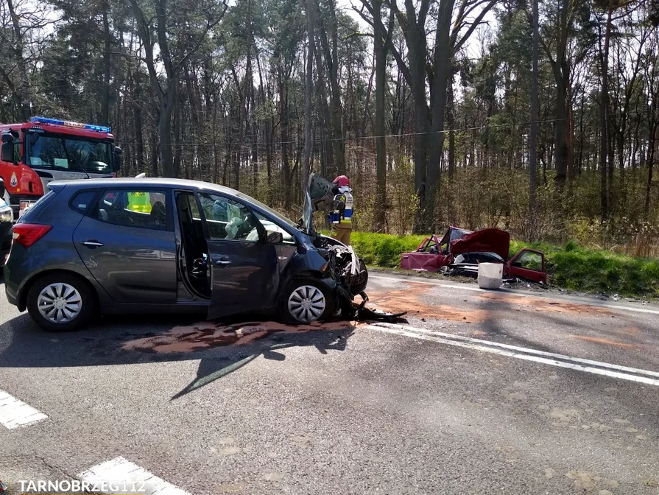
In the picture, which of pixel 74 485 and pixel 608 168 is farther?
pixel 608 168

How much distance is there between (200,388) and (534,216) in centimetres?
1325

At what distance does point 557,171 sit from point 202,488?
87.2 feet

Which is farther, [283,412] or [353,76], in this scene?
[353,76]

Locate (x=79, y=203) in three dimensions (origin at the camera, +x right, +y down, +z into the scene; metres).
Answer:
(-2.80, -0.49, 6.12)

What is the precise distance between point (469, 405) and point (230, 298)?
9.12 feet

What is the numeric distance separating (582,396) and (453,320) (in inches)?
105

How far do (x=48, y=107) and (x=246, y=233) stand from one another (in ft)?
108

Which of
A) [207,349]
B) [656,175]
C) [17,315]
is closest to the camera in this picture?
[207,349]

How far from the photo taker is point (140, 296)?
239 inches

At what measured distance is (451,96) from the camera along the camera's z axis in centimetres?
3626

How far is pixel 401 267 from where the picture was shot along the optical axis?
12661 millimetres

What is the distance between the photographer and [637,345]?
20.0 feet

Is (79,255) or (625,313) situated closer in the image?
(79,255)

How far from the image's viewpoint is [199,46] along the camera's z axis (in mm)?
30397

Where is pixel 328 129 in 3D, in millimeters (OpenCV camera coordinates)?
(-84, -6651, 30853)

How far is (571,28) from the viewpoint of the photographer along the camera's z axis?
25.6m

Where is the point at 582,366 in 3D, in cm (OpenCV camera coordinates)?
(239, 112, 519)

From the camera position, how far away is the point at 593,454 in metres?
3.47

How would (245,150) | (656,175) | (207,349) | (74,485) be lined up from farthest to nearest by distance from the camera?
(245,150) → (656,175) → (207,349) → (74,485)

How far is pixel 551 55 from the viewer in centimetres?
2879

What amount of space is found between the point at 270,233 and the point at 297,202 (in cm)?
2235

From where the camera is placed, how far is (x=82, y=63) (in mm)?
33215
